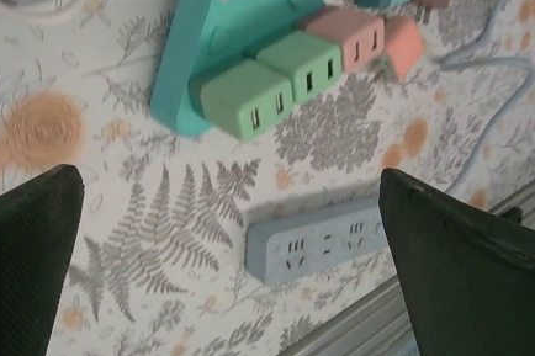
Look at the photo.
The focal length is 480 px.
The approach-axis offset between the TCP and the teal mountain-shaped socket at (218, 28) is 0.136m.
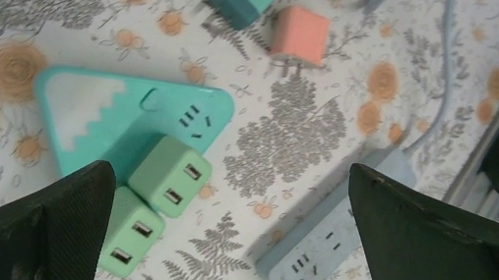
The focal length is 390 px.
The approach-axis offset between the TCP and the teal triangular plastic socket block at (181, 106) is 0.099m.
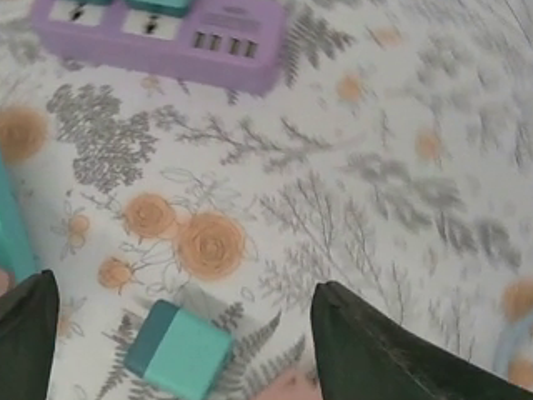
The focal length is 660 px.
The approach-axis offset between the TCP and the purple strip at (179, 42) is 0.249m.
